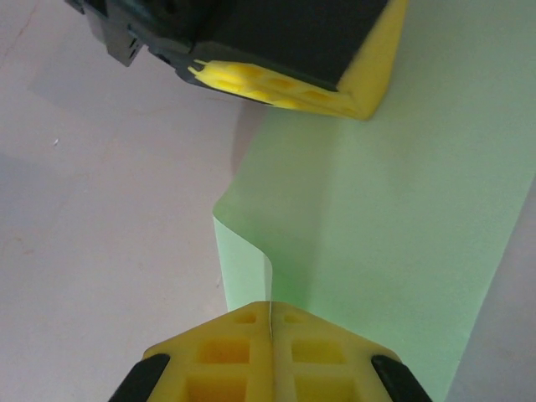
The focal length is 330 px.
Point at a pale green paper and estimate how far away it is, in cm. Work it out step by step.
Location: (380, 218)
Endpoints: (269, 113), (517, 214)
Span in the image = √((517 - 269)² + (214 - 113)²) = 268 px
Physical span ≈ 9.5 cm
Depth = focal length · physical span / span in the image = 330 · 9.5 / 268 = 11.7 cm
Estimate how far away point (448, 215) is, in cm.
10.0
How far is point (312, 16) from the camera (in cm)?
7.7
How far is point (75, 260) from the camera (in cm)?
17.8
